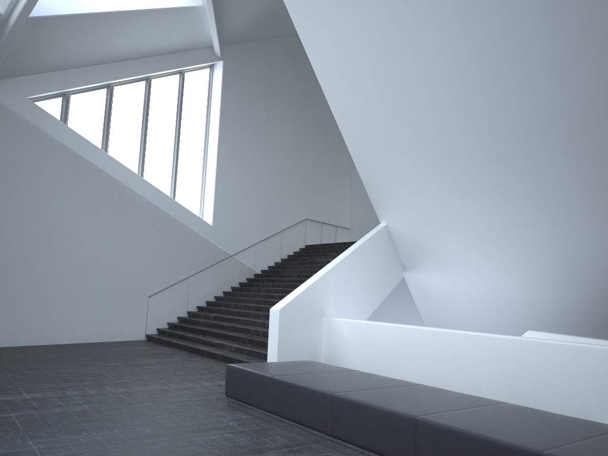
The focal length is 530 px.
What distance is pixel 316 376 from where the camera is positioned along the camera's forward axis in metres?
6.66

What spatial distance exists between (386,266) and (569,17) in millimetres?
9332

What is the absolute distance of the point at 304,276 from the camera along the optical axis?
16.8 metres

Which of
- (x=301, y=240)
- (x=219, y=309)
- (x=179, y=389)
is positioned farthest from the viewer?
(x=301, y=240)

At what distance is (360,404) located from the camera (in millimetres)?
5193

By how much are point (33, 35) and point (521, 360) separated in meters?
12.1

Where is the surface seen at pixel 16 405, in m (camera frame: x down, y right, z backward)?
(2.28, -3.68, -6.75)

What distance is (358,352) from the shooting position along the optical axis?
10747 mm

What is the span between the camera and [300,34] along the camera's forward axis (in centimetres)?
1146

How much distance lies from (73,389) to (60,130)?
26.9 ft

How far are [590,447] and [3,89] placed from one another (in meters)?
13.7

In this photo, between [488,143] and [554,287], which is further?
[554,287]

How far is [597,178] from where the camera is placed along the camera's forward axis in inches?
342

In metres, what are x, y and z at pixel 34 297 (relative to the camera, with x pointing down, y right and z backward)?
(1.73, -6.69, -13.05)

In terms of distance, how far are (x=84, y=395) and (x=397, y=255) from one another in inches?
422

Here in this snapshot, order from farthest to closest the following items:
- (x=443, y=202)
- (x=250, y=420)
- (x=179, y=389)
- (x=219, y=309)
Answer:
(x=219, y=309), (x=443, y=202), (x=179, y=389), (x=250, y=420)

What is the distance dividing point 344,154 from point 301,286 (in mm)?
14193

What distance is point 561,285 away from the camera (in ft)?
38.0

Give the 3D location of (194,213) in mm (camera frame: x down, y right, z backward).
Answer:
(-498, -3748, -18014)

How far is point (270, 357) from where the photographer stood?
10163mm

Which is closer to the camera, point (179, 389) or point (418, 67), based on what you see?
point (179, 389)

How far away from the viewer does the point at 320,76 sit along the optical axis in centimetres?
1213

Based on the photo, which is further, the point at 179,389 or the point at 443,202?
the point at 443,202
